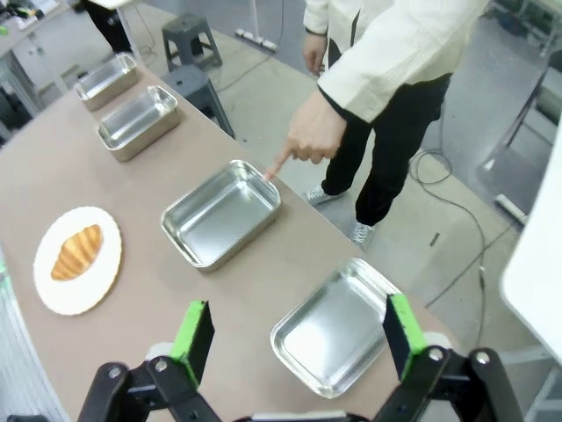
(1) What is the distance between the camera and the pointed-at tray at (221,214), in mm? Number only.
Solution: 561
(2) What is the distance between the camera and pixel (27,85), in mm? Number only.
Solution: 1803
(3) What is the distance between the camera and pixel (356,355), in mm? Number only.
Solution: 434
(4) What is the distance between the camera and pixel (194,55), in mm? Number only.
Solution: 2224
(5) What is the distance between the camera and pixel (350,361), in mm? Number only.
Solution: 431
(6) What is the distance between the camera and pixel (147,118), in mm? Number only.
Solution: 695
